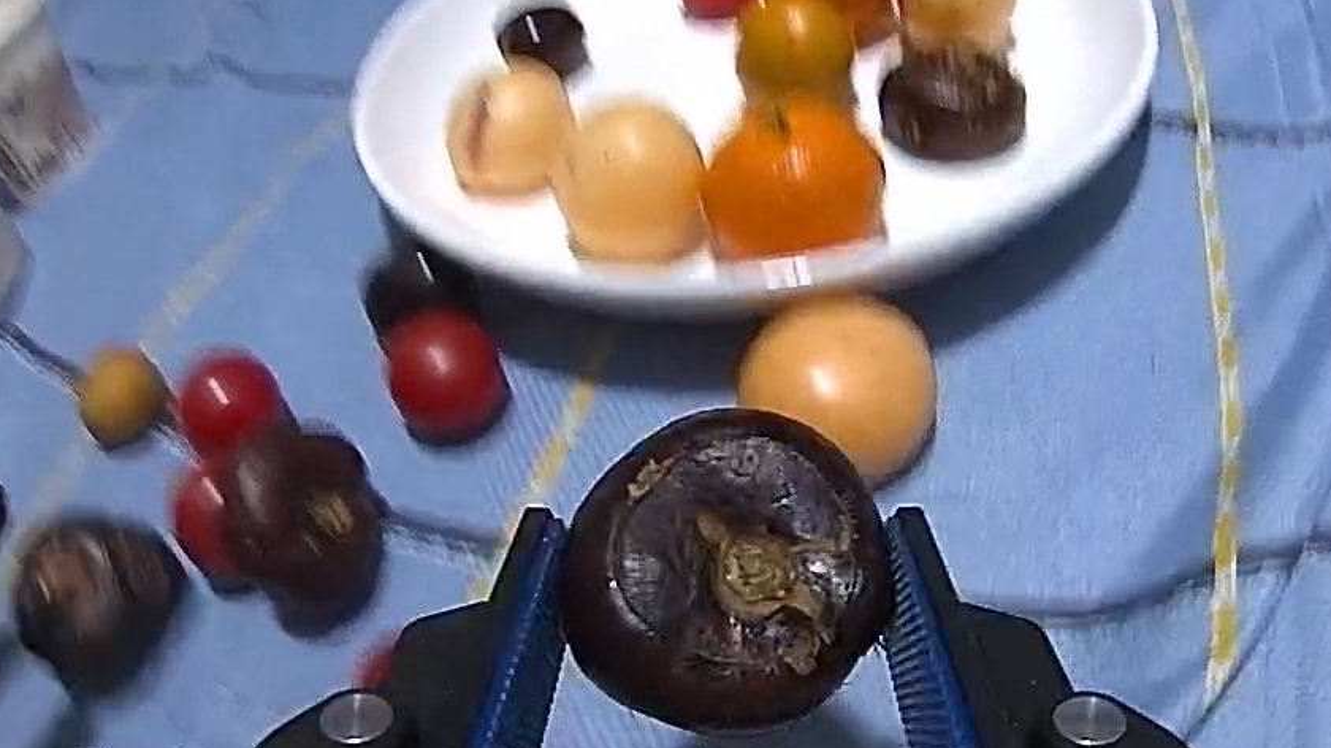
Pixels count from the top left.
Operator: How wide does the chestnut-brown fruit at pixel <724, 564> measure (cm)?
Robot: 3.7cm
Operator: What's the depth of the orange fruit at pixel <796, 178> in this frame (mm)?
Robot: 226mm
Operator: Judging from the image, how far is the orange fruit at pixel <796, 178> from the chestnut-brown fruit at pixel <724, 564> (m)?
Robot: 0.133m
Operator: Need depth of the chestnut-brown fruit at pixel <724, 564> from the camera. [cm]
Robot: 10.7cm
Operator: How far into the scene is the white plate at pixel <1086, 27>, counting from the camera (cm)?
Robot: 29.5cm
